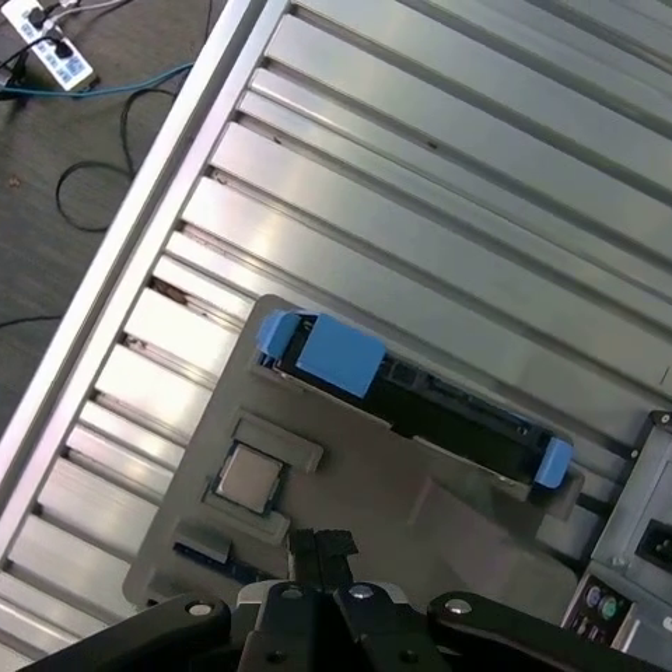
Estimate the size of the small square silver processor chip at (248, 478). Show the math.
True size ≈ 3.2 cm
Opposite edges: (237, 503), (260, 454)
Size in the image = √((260 − 237)² + (503 − 454)²) = 54 px
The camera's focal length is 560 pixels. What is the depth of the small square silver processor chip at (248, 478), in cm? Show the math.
Distance from the camera = focal length × true size / size in the image = 560 × 3.2 / 54 = 33.2 cm
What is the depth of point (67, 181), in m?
1.198
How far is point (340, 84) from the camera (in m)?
0.358
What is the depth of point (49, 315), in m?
1.191
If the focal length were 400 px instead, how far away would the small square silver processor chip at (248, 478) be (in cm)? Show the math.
Distance from the camera = focal length × true size / size in the image = 400 × 3.2 / 54 = 23.7 cm
